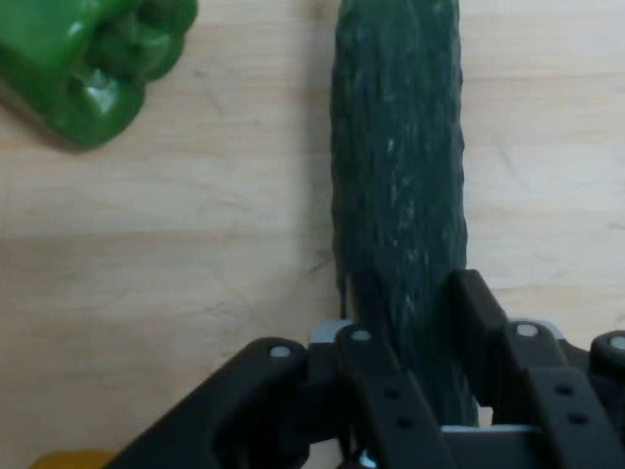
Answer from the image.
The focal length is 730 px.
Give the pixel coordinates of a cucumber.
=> (400, 169)
